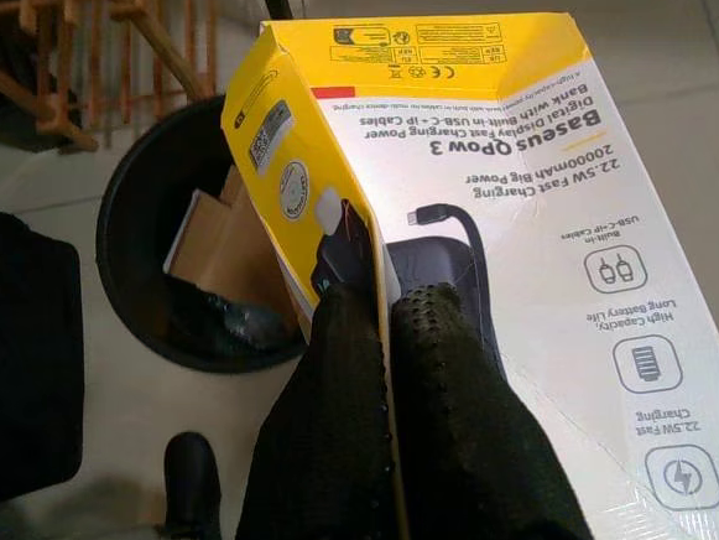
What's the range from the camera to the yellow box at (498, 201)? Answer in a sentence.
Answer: The distance from the camera to the yellow box at (498, 201) is 13.4 centimetres.
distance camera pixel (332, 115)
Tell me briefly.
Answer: Judging by eye, pixel (332, 115) is 13.1 centimetres from the camera.
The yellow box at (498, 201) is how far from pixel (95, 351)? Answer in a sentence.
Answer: The distance of pixel (95, 351) from the yellow box at (498, 201) is about 63.8 centimetres.
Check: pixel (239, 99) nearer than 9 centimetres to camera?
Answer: No.
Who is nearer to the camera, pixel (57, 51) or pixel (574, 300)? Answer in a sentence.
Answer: Comparing pixel (57, 51) and pixel (574, 300), the smaller distance from the camera belongs to pixel (574, 300).
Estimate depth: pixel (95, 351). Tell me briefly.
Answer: Measured from the camera, pixel (95, 351) is 63.3 centimetres away.
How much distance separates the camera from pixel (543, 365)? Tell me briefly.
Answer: In camera coordinates, pixel (543, 365) has a depth of 11.8 centimetres.
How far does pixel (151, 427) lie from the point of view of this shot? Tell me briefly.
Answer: The camera sees pixel (151, 427) at a depth of 61.8 centimetres.
